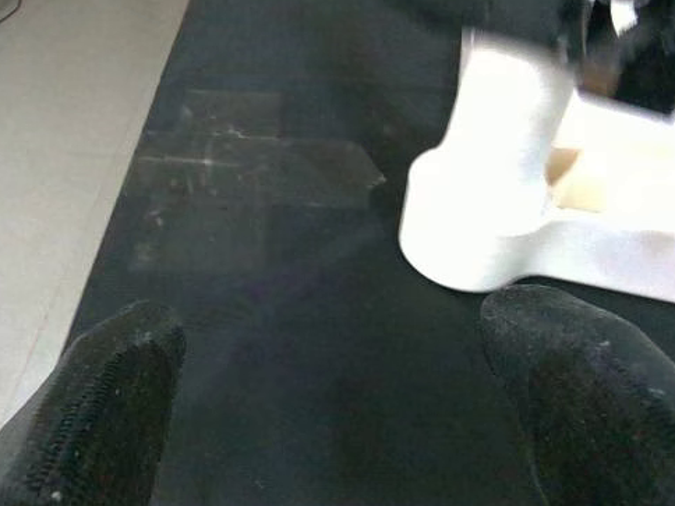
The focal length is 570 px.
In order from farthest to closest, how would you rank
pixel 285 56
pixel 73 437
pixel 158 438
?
pixel 285 56
pixel 158 438
pixel 73 437

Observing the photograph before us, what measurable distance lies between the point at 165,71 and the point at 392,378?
0.268m

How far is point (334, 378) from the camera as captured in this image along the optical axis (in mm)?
223

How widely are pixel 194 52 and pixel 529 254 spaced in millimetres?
270

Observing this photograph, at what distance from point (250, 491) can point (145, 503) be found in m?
0.125

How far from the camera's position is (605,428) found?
0.234ft

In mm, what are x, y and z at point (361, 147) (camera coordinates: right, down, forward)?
(13, -61, 329)

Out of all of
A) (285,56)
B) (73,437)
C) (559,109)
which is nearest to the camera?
(73,437)

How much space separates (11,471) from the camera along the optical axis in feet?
0.187

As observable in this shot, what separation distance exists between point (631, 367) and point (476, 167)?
0.614 ft

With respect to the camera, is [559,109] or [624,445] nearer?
[624,445]

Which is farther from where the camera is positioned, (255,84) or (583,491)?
(255,84)

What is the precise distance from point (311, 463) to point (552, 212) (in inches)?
6.00

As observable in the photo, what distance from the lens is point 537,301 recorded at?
0.094 m

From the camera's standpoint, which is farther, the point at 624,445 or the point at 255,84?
the point at 255,84

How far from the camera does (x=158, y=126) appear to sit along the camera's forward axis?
1.082ft

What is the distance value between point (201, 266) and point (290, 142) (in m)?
0.106

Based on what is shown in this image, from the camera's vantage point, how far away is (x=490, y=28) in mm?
192

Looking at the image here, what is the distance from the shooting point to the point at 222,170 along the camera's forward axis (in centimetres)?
30.5

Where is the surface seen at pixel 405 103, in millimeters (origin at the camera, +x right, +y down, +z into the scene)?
(42, -95, 366)

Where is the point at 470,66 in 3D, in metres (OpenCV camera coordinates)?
(0.052, -0.074, 0.229)

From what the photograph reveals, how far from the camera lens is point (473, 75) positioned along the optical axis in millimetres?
227

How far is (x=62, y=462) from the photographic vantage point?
0.059 m
